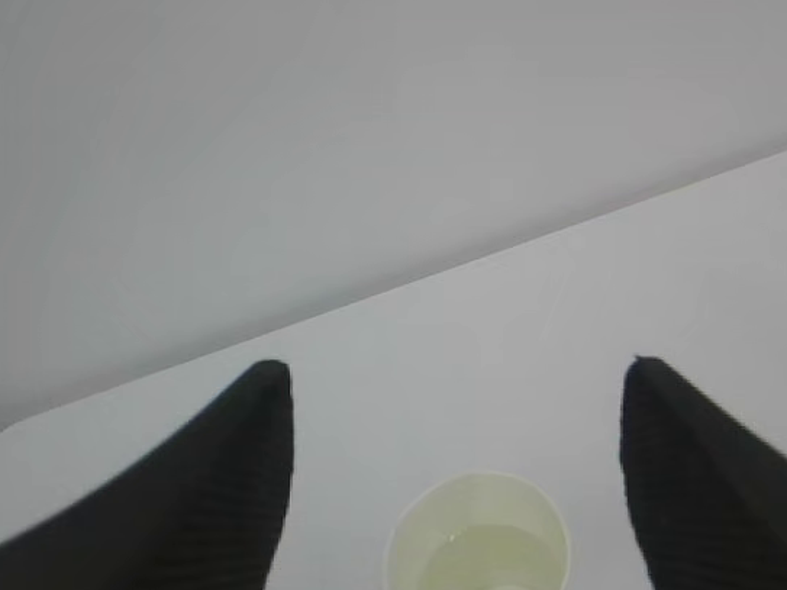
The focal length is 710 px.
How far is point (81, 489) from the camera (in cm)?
47.4
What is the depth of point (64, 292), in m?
0.522
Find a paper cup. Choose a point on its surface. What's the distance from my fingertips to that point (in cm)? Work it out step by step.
Where the fingertips would meet: pixel (457, 412), depth ≈ 12.0 cm
Paper cup: pixel (479, 538), depth ≈ 31.0 cm
Ahead = object depth − fingertip depth = 31.0 − 12.0 = 19.0 cm
Right of the fingertips ≈ 1.3 cm
Down from the fingertips ≈ 10.4 cm
Straight-line distance = √(ahead² + right² + down²) = √(19.0² + 1.3² + 10.4²) = 21.7 cm
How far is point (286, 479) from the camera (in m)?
0.115
